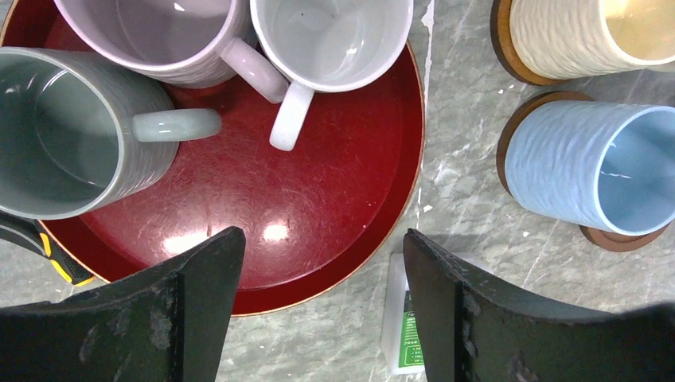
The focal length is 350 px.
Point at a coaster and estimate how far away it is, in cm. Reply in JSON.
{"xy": [612, 242], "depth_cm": 35.2}
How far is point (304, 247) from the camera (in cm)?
31.0
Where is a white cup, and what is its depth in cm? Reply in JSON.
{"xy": [331, 40], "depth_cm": 26.2}
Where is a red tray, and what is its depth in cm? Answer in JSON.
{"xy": [315, 199], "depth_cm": 30.0}
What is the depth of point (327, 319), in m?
0.338
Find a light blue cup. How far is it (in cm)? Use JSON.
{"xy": [589, 166], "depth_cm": 22.7}
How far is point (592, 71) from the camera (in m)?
0.243
